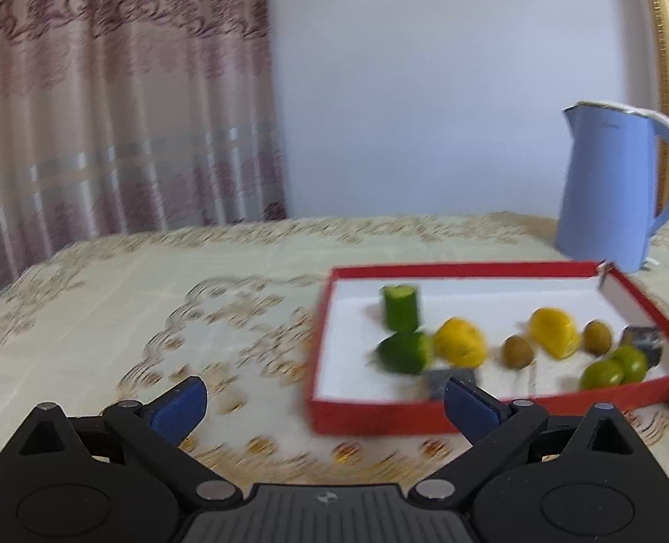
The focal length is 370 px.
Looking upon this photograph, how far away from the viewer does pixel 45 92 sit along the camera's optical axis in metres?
0.60

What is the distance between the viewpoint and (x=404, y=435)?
0.21 meters

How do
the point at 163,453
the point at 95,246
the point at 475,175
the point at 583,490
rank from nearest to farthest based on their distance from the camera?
the point at 583,490, the point at 163,453, the point at 95,246, the point at 475,175

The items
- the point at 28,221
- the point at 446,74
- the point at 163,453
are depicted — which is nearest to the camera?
the point at 163,453

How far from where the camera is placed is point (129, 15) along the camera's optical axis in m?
0.70

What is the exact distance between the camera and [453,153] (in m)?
1.08

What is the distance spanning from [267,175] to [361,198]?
1.199ft

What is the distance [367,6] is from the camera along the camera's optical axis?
97.5cm

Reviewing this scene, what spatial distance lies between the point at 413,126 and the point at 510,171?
1.086 ft

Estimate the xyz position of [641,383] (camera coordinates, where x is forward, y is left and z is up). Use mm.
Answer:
(184, -212, -73)

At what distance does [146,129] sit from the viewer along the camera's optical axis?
850mm

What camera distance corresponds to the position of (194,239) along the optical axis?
23.21 inches

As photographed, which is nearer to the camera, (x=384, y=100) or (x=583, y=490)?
(x=583, y=490)

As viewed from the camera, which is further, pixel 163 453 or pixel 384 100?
pixel 384 100

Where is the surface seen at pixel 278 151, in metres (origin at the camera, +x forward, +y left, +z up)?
(1.323, 0.203, 0.445)

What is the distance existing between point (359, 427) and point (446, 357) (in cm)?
9.5

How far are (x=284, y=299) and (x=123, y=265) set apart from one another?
0.965 feet

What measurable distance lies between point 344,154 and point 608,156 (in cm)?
94.7

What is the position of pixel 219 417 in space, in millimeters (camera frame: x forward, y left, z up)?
(235, 79, -100)

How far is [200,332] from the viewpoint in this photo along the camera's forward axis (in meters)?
0.34

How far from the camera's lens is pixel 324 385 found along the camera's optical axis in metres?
0.26

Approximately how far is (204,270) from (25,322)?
0.26m

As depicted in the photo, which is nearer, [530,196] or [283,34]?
[530,196]
